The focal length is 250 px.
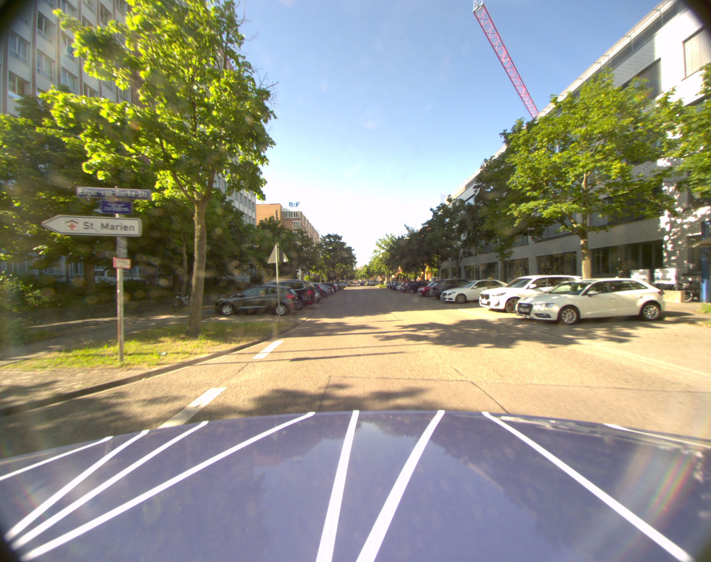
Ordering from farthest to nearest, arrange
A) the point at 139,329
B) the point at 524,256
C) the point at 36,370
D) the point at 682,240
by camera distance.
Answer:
the point at 524,256
the point at 682,240
the point at 139,329
the point at 36,370

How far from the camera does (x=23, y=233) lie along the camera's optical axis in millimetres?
10886

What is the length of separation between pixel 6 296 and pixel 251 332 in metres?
10.8

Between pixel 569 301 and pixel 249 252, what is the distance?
22289 mm

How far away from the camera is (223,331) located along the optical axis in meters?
8.24

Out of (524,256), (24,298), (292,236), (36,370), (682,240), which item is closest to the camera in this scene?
(36,370)

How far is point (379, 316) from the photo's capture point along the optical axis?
1163 cm

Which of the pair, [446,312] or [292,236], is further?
[292,236]

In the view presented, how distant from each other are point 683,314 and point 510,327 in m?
6.36

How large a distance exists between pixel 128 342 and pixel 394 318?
29.2 feet

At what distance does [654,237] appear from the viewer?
14932mm

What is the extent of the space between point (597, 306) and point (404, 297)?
1612cm

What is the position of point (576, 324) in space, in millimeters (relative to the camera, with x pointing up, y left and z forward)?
(-1369, -6956, 7883)

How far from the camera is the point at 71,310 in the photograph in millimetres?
11424

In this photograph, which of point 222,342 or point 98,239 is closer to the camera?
point 98,239

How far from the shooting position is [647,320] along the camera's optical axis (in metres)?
7.92

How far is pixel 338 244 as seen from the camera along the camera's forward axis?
167 feet

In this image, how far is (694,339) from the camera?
607cm

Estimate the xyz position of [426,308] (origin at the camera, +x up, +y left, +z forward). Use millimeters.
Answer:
(-1569, -4010, 14225)

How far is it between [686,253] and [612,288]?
1124cm

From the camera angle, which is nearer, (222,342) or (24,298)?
(222,342)

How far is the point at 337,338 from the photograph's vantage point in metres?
7.58

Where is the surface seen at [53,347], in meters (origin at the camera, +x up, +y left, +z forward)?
(-1.74, 7.96, 6.65)
